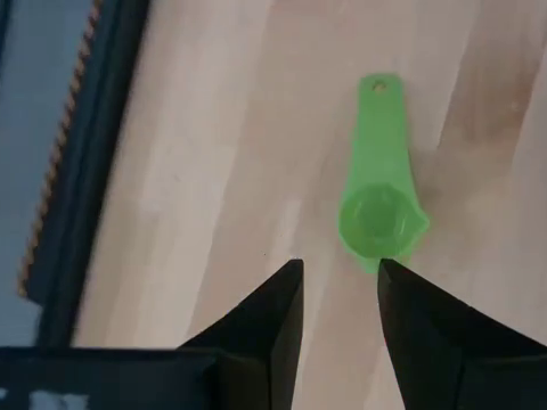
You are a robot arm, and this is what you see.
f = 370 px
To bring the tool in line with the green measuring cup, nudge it right.
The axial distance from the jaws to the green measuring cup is 14.6 cm.
